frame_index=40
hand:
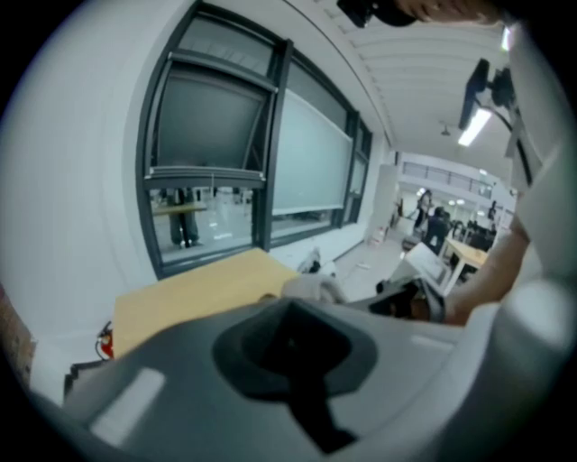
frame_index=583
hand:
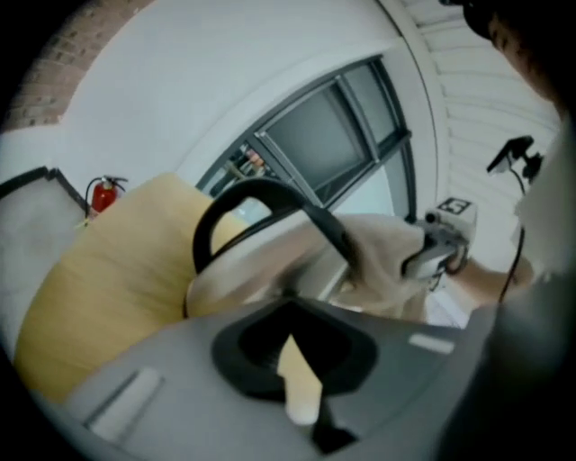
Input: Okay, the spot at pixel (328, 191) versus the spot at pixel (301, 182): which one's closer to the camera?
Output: spot at pixel (301, 182)
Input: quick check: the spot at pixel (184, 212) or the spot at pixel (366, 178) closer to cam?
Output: spot at pixel (184, 212)
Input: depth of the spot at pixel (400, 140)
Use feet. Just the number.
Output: 3.6
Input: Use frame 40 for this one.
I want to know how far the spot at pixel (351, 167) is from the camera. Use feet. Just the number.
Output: 6.7
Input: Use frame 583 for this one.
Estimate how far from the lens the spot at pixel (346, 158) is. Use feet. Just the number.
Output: 4.1
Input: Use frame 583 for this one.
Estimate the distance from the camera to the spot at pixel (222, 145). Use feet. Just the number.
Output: 1.8
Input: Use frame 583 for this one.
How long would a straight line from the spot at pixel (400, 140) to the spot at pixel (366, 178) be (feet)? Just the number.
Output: 2.2
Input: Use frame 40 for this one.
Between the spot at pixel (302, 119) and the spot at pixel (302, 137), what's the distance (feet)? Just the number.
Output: 0.7
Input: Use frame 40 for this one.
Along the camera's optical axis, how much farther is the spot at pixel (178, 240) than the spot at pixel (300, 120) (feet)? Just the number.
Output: 1.6
